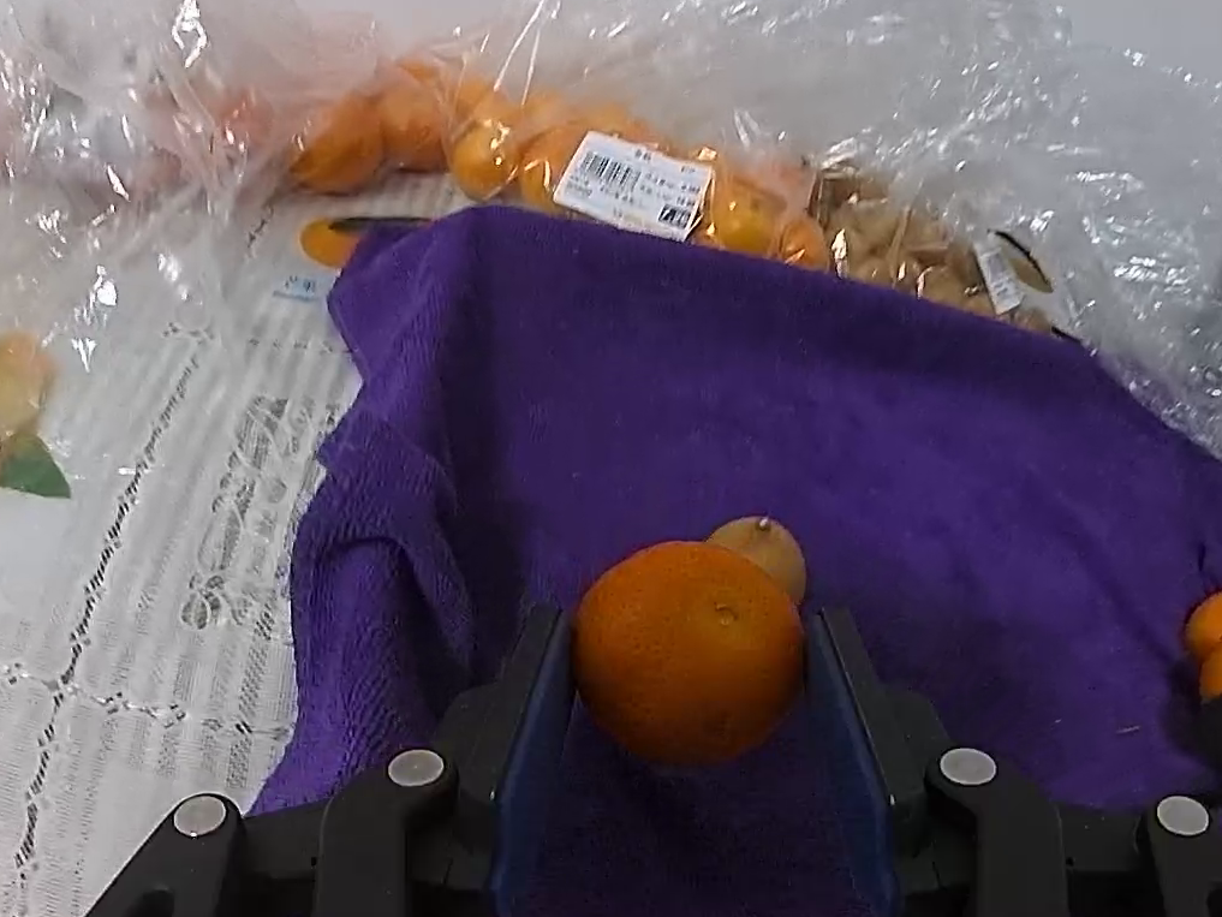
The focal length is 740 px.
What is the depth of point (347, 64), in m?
0.25
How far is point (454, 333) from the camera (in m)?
0.18
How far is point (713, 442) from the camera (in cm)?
22.2
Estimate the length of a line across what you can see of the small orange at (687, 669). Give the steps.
Real size ≈ 3.6 cm
Edge pixels: (687, 542), (687, 763)
Size in the image = 763 - 542 = 221 px
